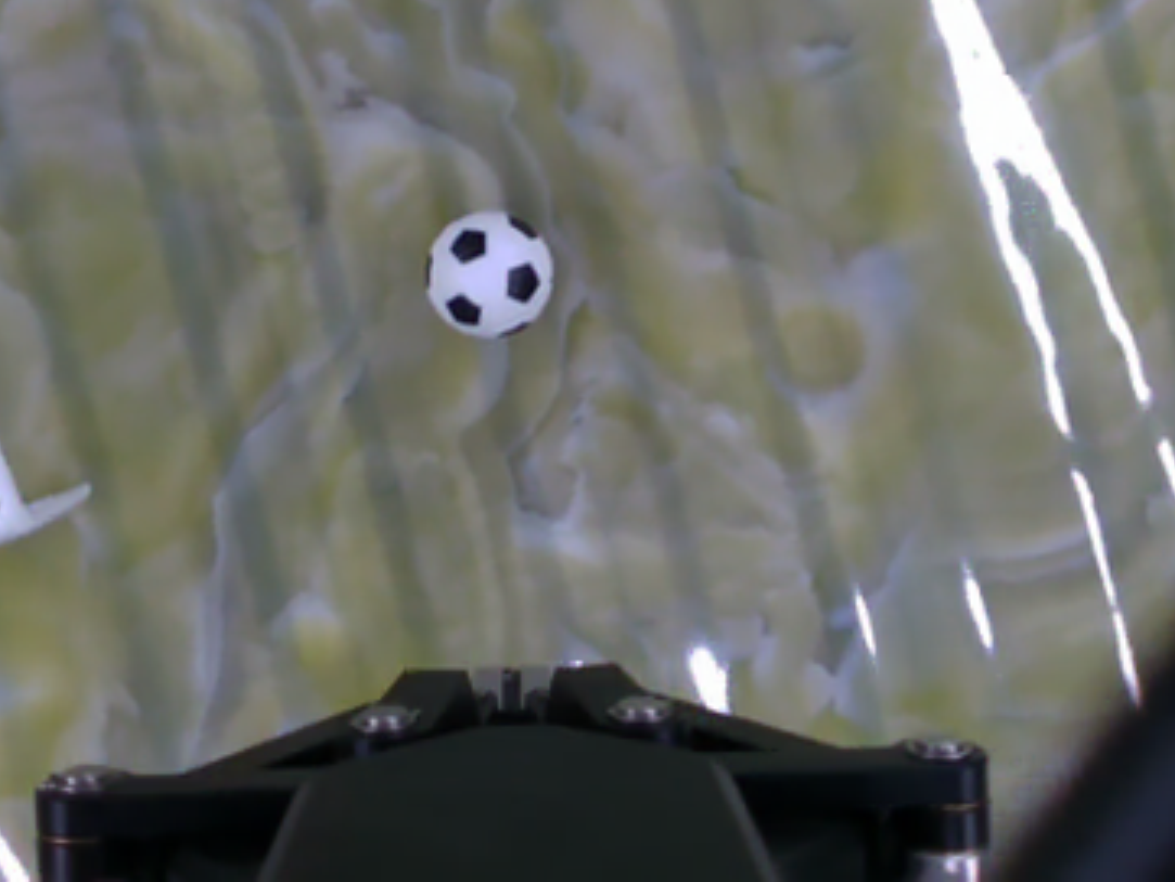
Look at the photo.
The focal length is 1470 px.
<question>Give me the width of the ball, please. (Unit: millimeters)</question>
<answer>34 millimetres</answer>
